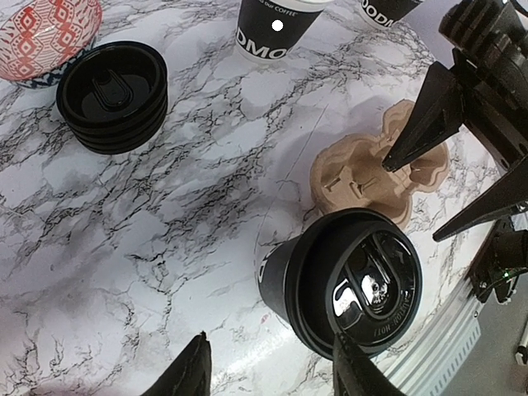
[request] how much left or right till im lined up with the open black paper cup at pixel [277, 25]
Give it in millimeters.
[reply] Right: 5 millimetres.
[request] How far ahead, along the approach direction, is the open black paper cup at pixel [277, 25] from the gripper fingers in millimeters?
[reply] 207 millimetres.
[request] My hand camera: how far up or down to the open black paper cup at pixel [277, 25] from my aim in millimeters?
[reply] Up: 144 millimetres.
